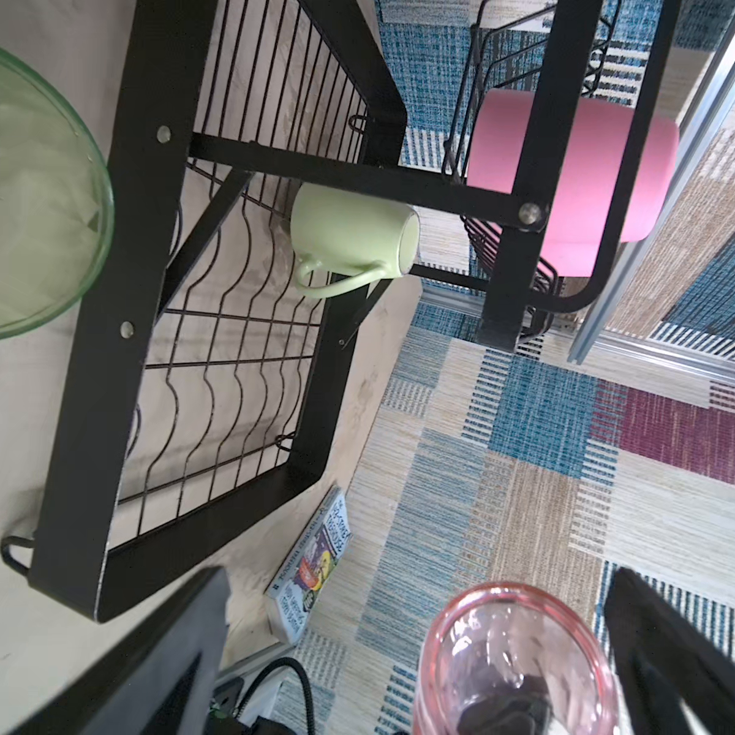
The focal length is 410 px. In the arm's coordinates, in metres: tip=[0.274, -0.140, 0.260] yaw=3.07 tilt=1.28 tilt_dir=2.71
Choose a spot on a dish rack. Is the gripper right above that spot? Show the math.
Dish rack: at (258, 103)
Spot straight below the gripper: left of the image
Offset right in the image: about 0.275 m
Offset up in the image: about -0.003 m
Image right, in the arm's axes = (cos(yaw), sin(yaw)) = (cos(3.07), sin(3.07)) = (-0.997, 0.072)
Image up, in the arm's axes = (-sin(yaw), cos(yaw)) = (-0.072, -0.997)
Move = offset right * image right + offset up * image up = 0.275 * (-0.997, 0.072) + (-0.003) * (-0.072, -0.997) = (-0.274, 0.023) m
Target = tip + move = (0.274, -0.140) + (-0.274, 0.023) = (0.000, -0.117) m
Length of the move = sqrt((-0.274)^2 + 0.023^2) = 0.275 m
Lined up (within 0.02 m)? 0.275 >= 0.02, so no
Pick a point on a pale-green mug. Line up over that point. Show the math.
Pale-green mug: at (356, 233)
Spot straight below the gripper: left of the image
Offset right in the image: about 0.263 m
Offset up in the image: about -0.090 m
Image right, in the arm's axes = (cos(yaw), sin(yaw)) = (cos(3.07), sin(3.07)) = (-0.997, 0.072)
Image up, in the arm's axes = (-sin(yaw), cos(yaw)) = (-0.072, -0.997)
Move = offset right * image right + offset up * image up = 0.263 * (-0.997, 0.072) + (-0.090) * (-0.072, -0.997) = (-0.256, 0.109) m
Target = tip + move = (0.274, -0.140) + (-0.256, 0.109) = (0.018, -0.031) m
Length of the move = sqrt((-0.256)^2 + 0.109^2) = 0.278 m
Lined up already (within 0.02 m)? 0.278 >= 0.02, so no
